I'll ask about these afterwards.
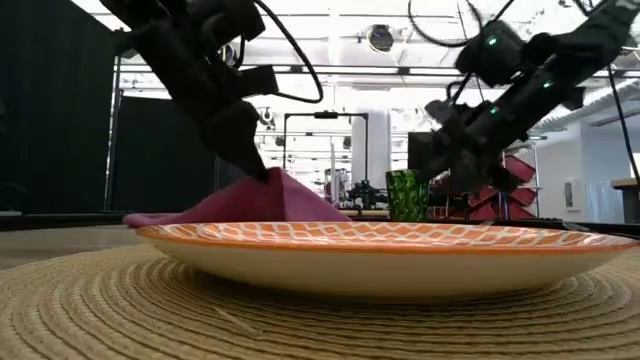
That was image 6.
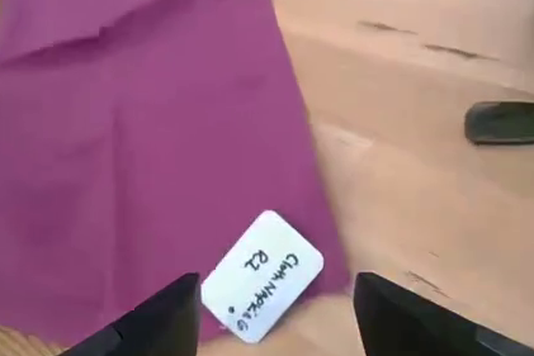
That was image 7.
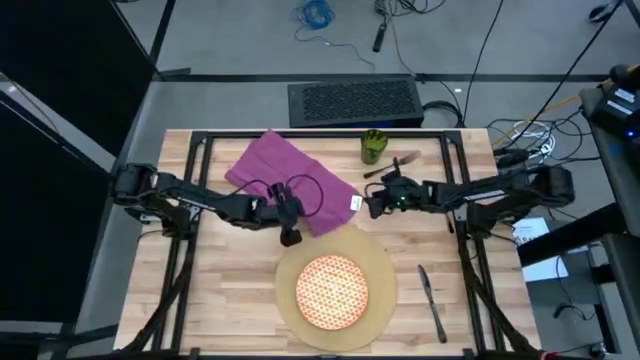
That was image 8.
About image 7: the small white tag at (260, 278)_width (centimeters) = 3.4
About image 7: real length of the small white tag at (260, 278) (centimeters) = 4.8
